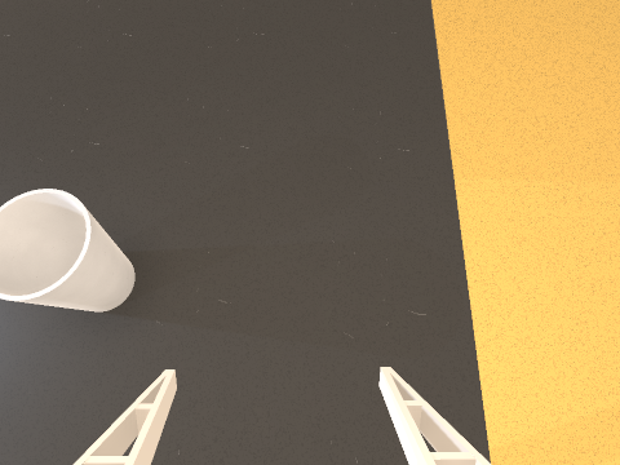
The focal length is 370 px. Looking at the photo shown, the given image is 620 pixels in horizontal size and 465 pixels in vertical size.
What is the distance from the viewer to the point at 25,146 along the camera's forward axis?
0.359 m

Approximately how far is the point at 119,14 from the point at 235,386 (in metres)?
0.449

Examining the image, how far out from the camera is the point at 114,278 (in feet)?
0.874

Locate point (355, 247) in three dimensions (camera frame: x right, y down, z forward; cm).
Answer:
(3.8, 1.3, 32.8)

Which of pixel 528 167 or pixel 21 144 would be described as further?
pixel 528 167

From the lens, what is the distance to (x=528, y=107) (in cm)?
154.6

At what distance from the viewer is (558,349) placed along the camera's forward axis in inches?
47.15

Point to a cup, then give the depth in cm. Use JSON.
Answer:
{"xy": [47, 251], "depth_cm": 27.0}

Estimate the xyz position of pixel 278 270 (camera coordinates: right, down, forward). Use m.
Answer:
(-0.028, 0.033, 0.317)

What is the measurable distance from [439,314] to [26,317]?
0.342 m

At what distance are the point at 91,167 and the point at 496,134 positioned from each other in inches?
58.79

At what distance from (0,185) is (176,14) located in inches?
10.86

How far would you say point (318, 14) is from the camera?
17.20 inches

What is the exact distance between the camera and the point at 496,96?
1566 millimetres

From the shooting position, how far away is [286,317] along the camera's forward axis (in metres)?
0.303

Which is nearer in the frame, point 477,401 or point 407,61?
point 477,401

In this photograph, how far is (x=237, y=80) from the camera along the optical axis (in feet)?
1.303

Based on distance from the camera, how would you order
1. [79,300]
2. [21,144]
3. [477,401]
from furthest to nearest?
[21,144] > [477,401] > [79,300]
